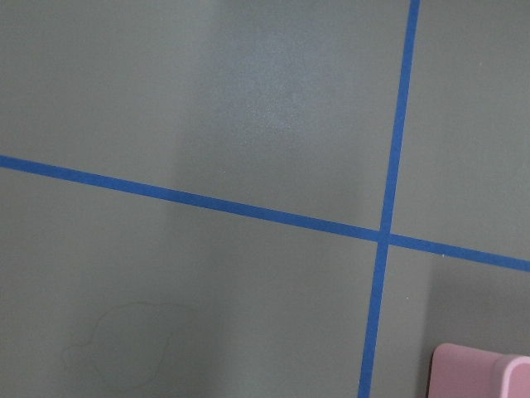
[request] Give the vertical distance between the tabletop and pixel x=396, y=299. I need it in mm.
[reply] About 0 millimetres.
